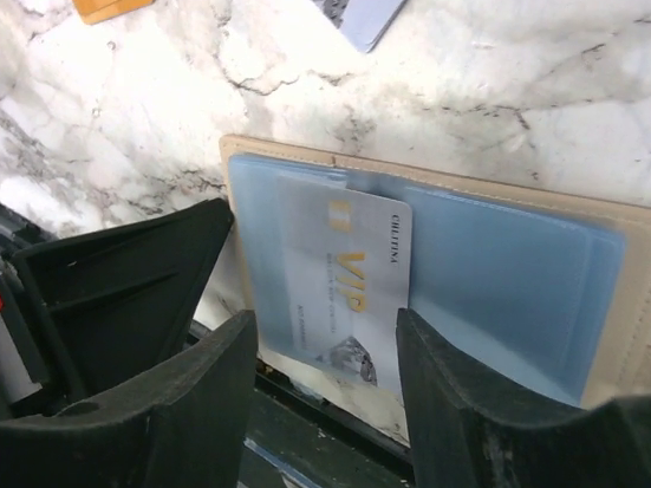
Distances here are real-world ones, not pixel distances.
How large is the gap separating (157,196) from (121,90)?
5.3cm

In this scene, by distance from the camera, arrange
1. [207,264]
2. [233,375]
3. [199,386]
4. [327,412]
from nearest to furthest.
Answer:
[199,386]
[233,375]
[207,264]
[327,412]

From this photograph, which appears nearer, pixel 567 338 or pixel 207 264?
pixel 567 338

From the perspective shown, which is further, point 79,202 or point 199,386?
point 79,202

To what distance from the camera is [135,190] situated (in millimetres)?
253

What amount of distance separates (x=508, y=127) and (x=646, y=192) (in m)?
0.037

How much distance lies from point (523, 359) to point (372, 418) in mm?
98

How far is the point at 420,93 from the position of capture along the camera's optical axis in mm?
134

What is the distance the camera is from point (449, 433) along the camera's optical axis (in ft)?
0.232

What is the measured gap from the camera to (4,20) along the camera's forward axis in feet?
0.828

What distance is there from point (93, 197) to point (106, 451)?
26.4 cm

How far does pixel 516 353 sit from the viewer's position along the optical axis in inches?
5.64

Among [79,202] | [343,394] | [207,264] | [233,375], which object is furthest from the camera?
[79,202]

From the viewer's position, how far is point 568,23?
0.343 feet

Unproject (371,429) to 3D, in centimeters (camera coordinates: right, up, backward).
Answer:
(2.4, -9.8, -24.0)

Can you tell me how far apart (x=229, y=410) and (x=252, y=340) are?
0.092 ft

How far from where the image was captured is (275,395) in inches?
10.81

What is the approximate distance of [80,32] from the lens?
217 mm

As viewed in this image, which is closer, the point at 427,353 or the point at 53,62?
the point at 427,353

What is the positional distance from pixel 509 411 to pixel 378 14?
0.109m

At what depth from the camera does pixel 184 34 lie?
17.9cm

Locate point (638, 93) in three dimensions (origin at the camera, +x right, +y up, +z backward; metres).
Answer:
(0.071, 0.034, -0.102)

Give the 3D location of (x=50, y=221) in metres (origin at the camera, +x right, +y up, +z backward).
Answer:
(-0.200, 0.016, -0.344)
